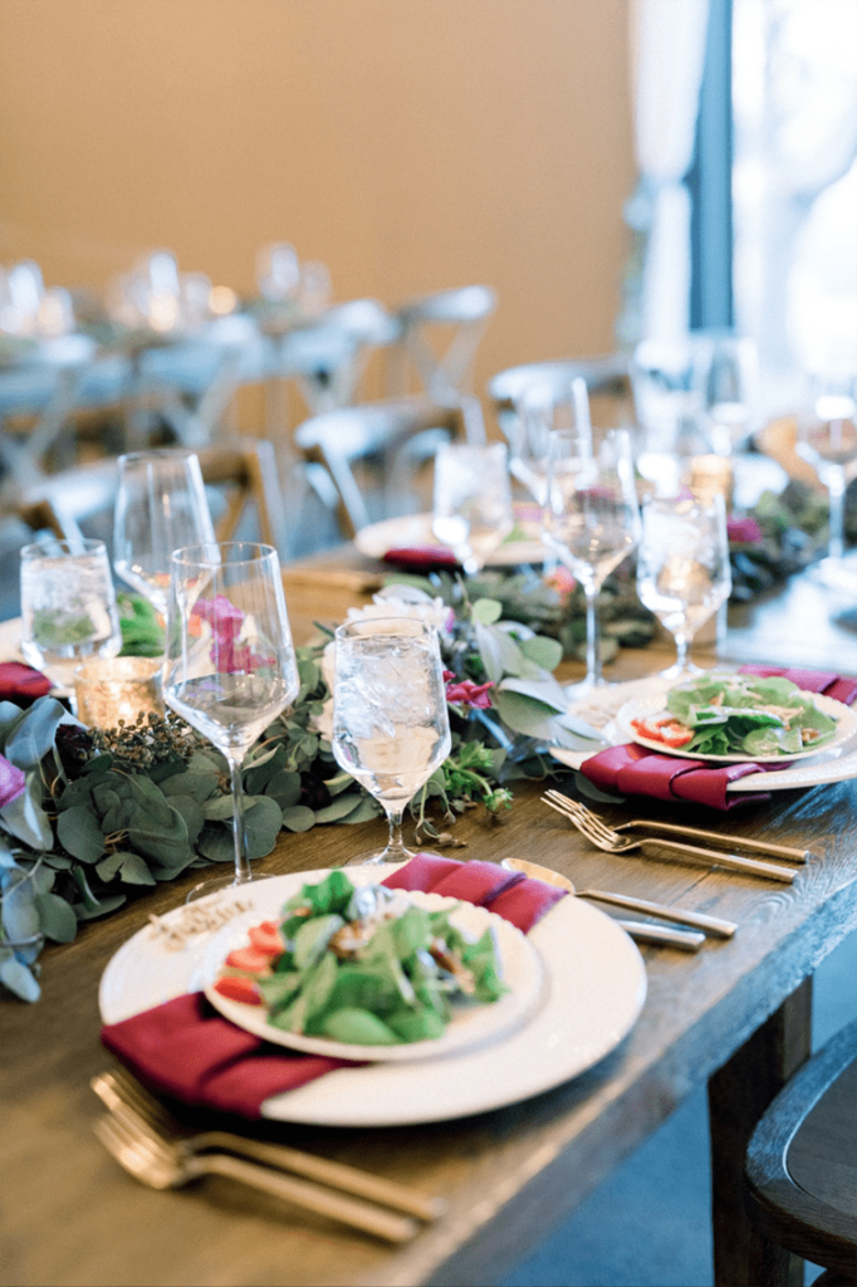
(1) How far should the jaws open to grab the gold votive candle holder near <117, 690>, in millimeters?
Solution: 66 mm
(2) How big is the wine glass near <228, 659> along its longest side, in millimeters?
Solution: 220 mm
(3) how far between the wine glass near <228, 659> and the gold salad fork near <253, 1150>
Report lengths in millimeters.
Solution: 367 mm
(4) Sanity check: how long is the gold salad fork near <253, 1150> really, in millimeters?
Solution: 193 mm
